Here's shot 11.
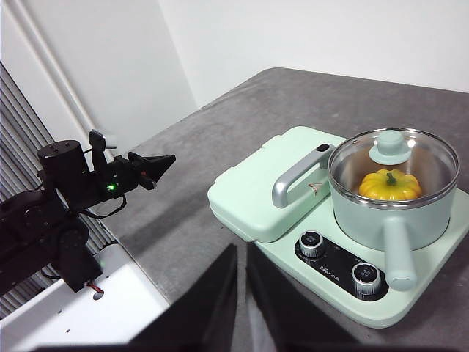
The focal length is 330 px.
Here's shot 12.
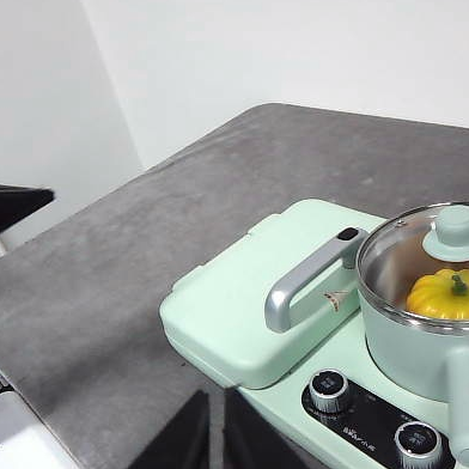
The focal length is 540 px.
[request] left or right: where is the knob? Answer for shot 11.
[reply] right
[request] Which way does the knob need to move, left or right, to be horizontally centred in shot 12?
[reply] left
